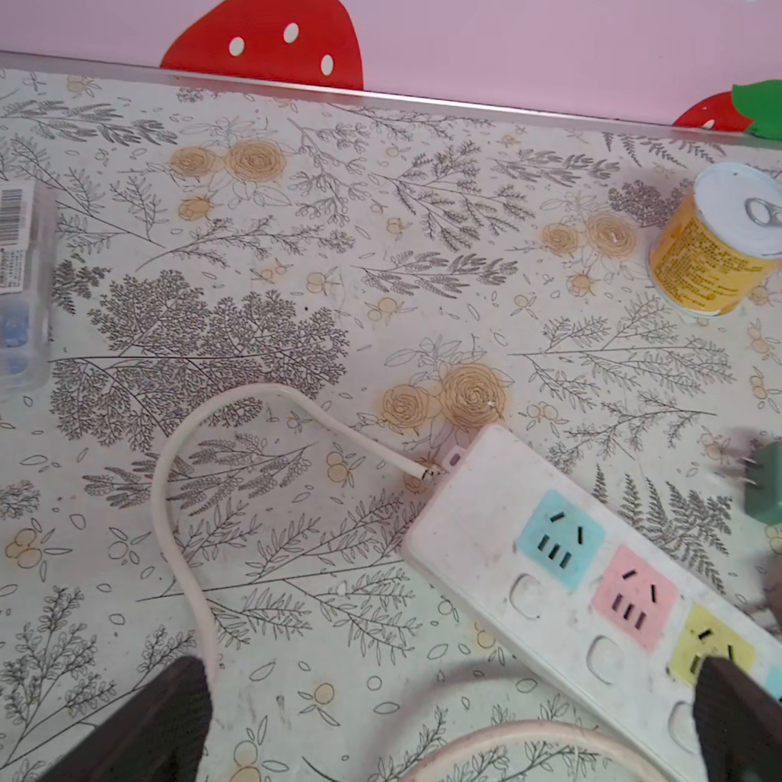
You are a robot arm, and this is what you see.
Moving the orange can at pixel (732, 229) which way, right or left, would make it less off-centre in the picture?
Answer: left
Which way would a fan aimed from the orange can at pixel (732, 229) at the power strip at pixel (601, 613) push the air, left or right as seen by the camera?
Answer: left
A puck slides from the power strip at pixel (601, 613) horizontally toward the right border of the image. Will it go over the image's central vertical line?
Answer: no
